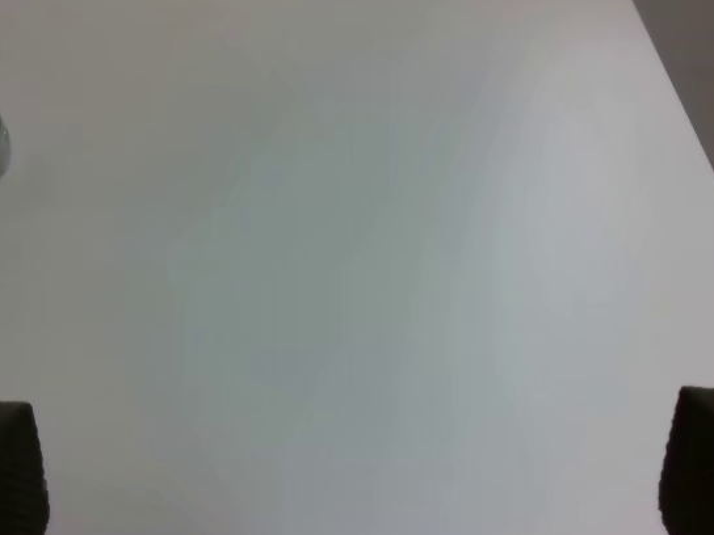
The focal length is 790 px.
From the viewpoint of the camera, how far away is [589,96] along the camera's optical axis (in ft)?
1.605

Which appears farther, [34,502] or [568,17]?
[568,17]

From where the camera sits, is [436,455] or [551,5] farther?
[551,5]

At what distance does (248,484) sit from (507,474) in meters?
0.111

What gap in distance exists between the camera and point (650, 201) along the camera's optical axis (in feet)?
1.451

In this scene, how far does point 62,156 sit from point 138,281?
10.0cm

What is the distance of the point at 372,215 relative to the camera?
16.65 inches

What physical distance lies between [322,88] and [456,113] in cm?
8.2

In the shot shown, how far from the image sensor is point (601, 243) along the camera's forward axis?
42.2cm

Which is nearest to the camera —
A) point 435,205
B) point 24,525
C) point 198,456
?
point 24,525

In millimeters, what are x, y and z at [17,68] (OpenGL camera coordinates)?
(-205, 120, -477)

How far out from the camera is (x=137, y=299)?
38.4 cm

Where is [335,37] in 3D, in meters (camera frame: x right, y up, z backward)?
(-0.014, 0.147, -0.508)

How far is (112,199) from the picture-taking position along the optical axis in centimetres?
42.1

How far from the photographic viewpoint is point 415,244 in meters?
0.414

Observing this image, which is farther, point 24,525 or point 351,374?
point 351,374

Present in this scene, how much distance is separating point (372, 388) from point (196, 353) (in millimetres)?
84

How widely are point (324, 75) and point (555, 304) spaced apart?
0.202m

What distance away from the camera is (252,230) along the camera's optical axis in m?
0.413

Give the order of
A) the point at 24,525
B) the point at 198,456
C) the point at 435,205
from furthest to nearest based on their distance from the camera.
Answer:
the point at 435,205, the point at 198,456, the point at 24,525

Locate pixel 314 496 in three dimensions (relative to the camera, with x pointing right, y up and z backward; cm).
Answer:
(-1.8, -9.6, -33.1)

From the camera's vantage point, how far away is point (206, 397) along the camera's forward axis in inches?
13.95

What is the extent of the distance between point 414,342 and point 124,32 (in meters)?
0.282
